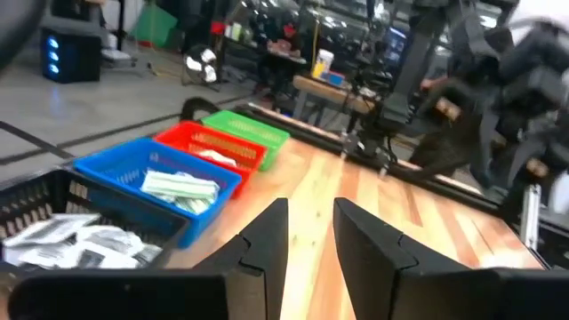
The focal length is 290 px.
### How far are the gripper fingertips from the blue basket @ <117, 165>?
33.4 cm

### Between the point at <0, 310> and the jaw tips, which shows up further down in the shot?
the point at <0, 310>

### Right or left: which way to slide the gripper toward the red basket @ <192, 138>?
left

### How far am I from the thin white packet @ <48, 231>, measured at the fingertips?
28.6 cm

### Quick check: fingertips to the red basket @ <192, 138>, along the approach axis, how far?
40.0 cm

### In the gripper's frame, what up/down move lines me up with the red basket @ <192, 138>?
7.9 cm down

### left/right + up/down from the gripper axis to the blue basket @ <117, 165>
22.3 cm left, 7.1 cm down

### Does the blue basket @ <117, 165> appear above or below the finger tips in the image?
above

